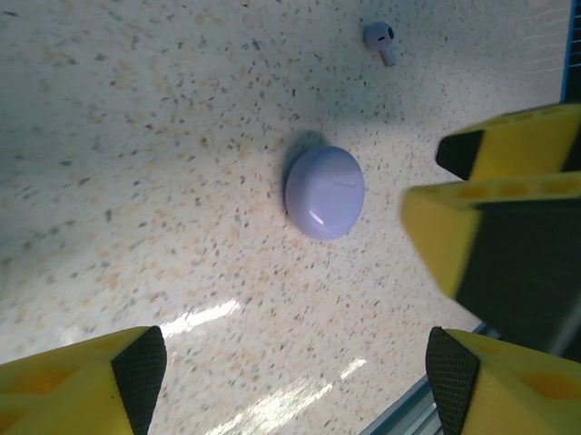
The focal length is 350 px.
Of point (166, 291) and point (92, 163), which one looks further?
point (166, 291)

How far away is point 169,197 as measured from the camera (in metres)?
0.140

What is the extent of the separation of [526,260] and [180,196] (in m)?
0.122

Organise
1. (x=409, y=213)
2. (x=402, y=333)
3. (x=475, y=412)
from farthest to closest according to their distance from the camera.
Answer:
(x=402, y=333)
(x=409, y=213)
(x=475, y=412)

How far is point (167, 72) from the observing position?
0.437 feet

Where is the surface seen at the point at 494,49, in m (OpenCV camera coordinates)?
(0.198, -0.163, 0.340)

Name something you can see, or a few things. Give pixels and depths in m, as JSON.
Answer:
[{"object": "case", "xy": [324, 192], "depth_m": 0.171}]

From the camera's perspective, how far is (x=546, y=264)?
0.100 meters

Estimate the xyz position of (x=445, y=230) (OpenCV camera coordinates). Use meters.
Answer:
(0.052, 0.005, 0.117)

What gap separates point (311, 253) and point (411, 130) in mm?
126

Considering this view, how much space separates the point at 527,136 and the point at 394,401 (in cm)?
23.1

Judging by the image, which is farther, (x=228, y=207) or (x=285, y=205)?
(x=285, y=205)

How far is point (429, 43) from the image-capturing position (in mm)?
259

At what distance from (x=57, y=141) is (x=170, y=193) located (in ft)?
0.136

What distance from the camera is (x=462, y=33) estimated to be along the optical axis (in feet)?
0.954

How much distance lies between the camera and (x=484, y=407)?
0.065 meters

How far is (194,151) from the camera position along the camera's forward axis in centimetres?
14.5

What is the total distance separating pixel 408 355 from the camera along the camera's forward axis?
296 mm
